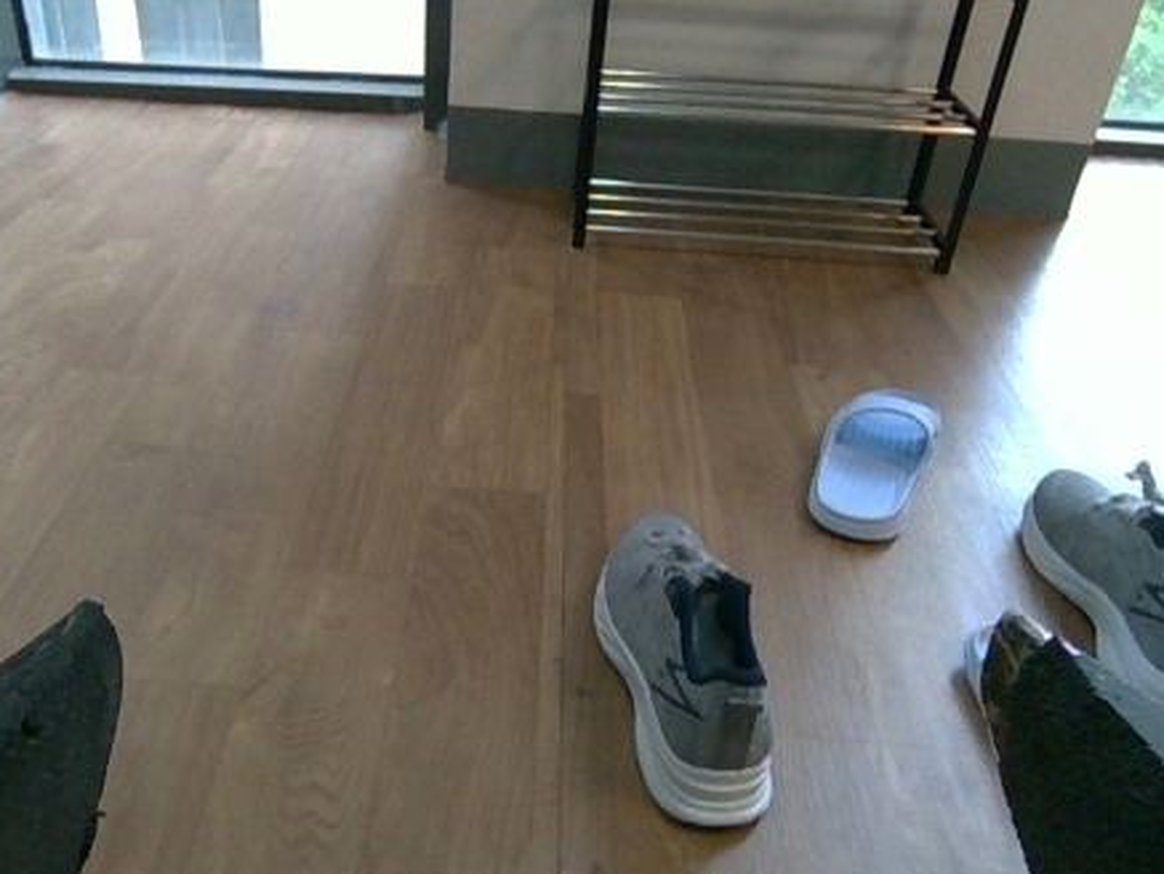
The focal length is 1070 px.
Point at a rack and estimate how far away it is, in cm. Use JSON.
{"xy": [611, 203], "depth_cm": 153.5}
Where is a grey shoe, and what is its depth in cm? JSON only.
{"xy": [675, 635], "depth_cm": 67.9}
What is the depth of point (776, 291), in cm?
129.6
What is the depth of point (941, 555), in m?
0.886
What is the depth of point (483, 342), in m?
1.190
